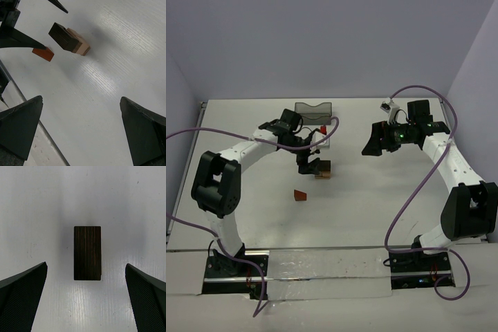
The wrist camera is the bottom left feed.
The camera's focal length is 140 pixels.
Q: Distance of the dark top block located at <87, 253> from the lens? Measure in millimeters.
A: Maybe 147mm.
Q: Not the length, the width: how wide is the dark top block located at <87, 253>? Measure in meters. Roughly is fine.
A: I'd put it at 0.03m.
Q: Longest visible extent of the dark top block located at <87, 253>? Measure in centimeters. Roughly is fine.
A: It's 6cm long.
